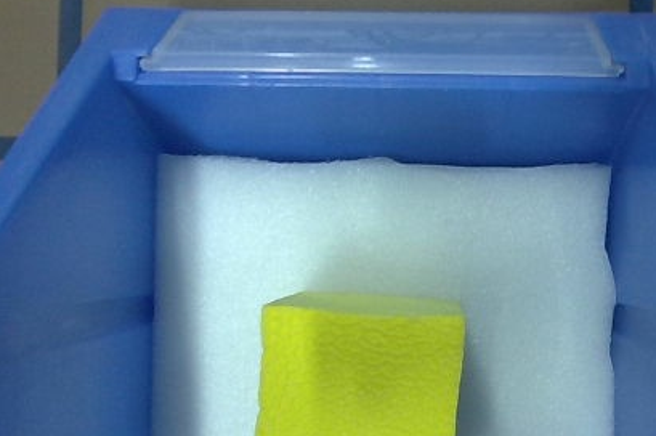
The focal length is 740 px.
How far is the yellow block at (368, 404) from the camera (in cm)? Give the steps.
Real size ≈ 5.8 cm
Endpoints: (259, 397), (458, 411)
Size in pixels = √((458 − 259)² + (411 − 397)²) = 199 px
Depth = focal length × real size ÷ size in pixels = 740 × 5.8 ÷ 199 = 21.6 cm
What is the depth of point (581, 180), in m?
0.273
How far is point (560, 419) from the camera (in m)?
0.275
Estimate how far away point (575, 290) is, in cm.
27.4
